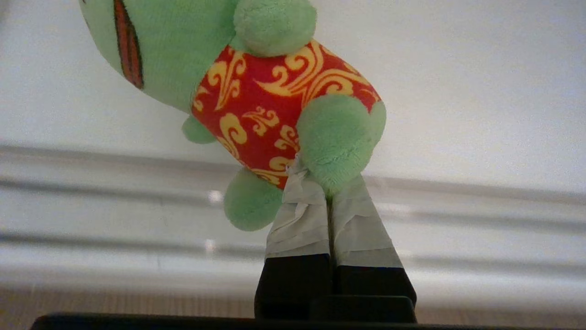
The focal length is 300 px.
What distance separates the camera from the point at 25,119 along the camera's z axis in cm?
27.9

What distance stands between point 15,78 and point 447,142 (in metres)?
0.42

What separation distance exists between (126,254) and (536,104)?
45.2 cm

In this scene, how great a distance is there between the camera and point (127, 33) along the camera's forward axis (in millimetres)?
126

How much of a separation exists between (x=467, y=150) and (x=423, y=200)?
76 mm

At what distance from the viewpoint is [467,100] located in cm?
33.1

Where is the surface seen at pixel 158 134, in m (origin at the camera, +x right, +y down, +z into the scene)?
(-0.124, -0.030, 0.285)

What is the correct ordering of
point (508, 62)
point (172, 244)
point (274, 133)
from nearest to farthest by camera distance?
point (274, 133)
point (172, 244)
point (508, 62)

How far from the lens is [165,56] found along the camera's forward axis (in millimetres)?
129

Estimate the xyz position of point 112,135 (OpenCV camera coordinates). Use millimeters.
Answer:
(-164, -29, 281)

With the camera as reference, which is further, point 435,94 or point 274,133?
point 435,94

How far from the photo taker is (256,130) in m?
0.13

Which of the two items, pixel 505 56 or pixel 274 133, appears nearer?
pixel 274 133

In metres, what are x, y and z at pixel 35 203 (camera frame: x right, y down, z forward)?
(-0.220, 0.032, 0.263)

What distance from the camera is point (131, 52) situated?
0.433ft

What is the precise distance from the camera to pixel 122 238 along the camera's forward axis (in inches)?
10.32

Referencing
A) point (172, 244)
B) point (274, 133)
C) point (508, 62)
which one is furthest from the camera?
point (508, 62)

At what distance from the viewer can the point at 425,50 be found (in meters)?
0.34

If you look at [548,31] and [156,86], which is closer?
[156,86]

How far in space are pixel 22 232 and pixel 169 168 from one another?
0.422 ft

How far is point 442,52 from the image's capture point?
1.123ft

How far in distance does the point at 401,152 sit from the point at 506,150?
0.12 m

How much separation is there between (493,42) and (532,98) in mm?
79
